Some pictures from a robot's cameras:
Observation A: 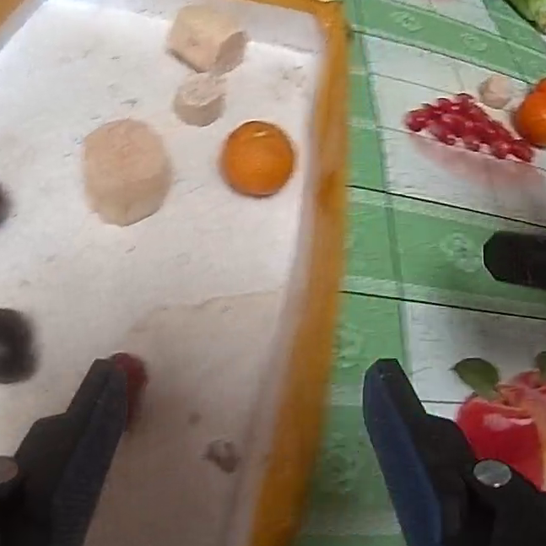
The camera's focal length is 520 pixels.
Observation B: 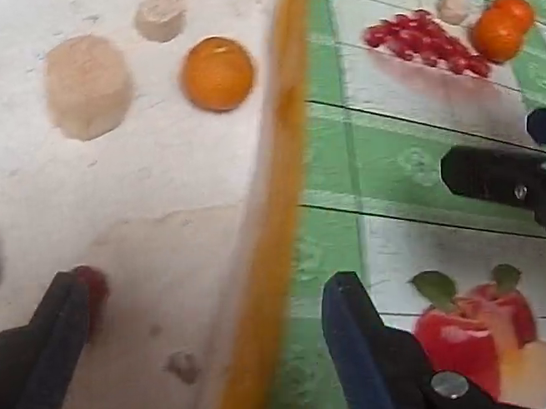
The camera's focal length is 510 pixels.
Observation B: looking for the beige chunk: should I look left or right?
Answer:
left
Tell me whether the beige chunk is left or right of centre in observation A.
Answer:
left
